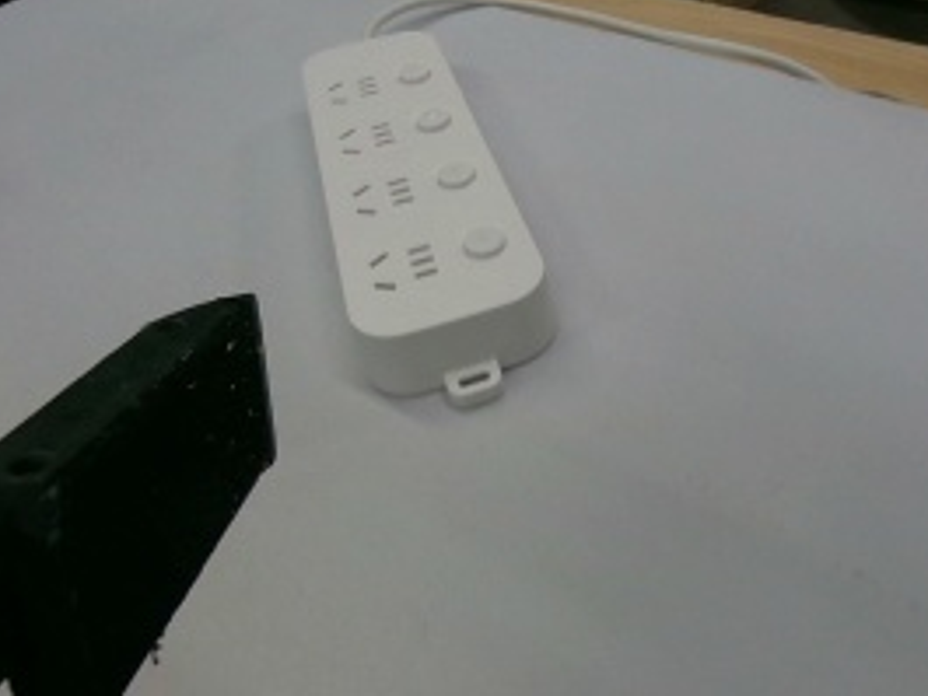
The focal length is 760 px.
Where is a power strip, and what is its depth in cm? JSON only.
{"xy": [449, 316], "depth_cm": 24.1}
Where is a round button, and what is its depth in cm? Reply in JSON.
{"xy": [488, 236], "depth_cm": 26.4}
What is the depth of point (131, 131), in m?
0.396
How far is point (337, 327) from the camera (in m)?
0.284
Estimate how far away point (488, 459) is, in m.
0.238
